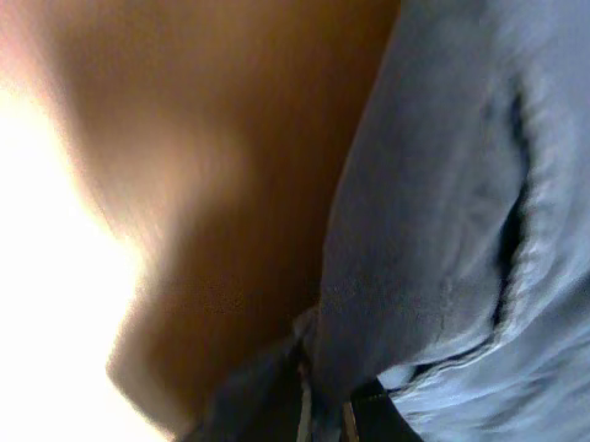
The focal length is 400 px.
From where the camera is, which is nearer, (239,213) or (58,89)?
(58,89)

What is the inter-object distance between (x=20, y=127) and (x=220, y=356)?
0.097m

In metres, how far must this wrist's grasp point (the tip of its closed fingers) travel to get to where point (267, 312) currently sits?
0.060

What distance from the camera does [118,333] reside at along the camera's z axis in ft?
0.437

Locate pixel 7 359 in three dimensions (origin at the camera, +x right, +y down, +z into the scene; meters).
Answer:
(-0.084, 0.041, 0.123)

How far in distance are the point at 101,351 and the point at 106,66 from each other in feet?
0.288

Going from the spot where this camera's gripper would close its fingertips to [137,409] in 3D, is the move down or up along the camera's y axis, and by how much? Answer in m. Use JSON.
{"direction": "down", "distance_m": 0.034}

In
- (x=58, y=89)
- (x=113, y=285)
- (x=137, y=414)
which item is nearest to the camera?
(x=58, y=89)

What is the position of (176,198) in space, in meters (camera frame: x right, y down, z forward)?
(-0.036, -0.007, 0.124)

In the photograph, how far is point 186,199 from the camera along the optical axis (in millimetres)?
126

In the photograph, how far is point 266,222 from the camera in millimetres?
139

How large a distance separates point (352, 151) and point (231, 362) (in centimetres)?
9.2

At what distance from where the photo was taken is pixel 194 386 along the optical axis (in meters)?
0.152

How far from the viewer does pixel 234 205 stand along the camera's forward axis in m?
0.132

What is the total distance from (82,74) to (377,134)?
0.296 feet

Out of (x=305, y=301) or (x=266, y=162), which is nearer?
(x=266, y=162)

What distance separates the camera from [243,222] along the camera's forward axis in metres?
0.136

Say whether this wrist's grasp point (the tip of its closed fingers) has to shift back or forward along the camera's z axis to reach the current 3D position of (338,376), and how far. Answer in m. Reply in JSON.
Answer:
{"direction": "back", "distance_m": 0.019}

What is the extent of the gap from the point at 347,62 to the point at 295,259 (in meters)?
0.071

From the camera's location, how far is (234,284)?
0.143m

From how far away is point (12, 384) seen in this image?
0.126m

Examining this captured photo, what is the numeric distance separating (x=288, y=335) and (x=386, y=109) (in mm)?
94

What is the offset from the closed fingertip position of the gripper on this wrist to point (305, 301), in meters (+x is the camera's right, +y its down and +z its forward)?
(-0.002, -0.002, 0.063)

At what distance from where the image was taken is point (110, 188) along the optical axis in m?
0.117

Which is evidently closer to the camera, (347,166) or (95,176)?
(95,176)

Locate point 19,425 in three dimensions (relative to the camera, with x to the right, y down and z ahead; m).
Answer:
(-0.087, 0.065, 0.132)

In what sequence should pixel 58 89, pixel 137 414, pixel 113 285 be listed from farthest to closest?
pixel 137 414
pixel 113 285
pixel 58 89
